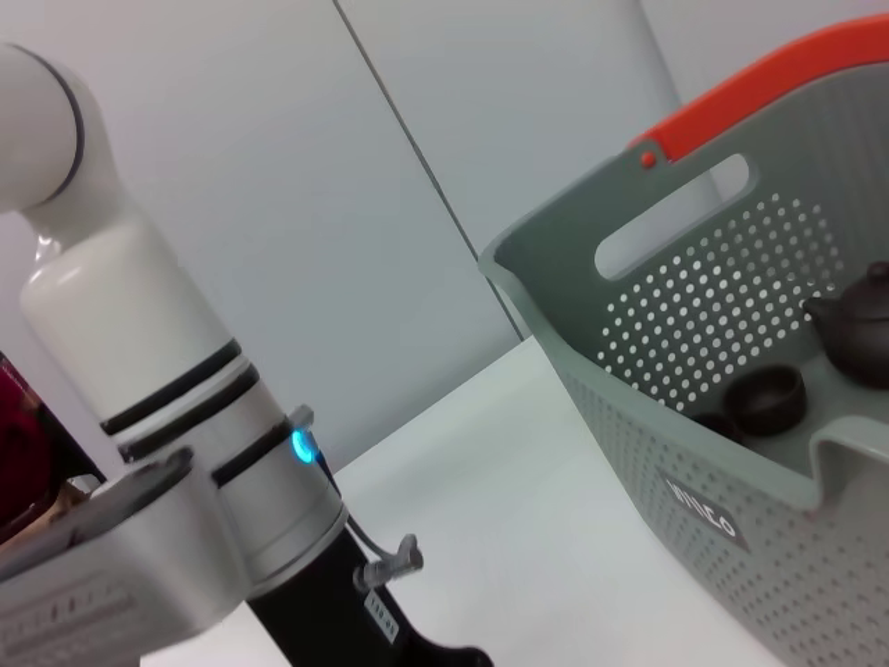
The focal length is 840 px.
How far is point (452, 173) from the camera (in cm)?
74.6
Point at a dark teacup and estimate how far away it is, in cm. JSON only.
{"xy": [768, 400], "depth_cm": 51.0}
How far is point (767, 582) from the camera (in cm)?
32.1
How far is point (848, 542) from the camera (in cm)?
24.1
